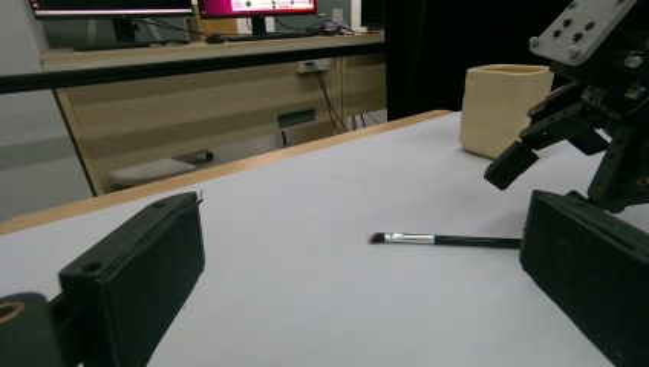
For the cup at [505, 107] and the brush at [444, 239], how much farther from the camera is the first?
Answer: 11.7 centimeters
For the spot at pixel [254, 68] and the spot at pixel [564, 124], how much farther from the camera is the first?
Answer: 118.7 centimeters
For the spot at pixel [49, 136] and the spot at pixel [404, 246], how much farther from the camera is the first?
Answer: 84.2 centimeters
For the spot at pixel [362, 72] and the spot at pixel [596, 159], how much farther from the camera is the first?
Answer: 131.7 centimeters
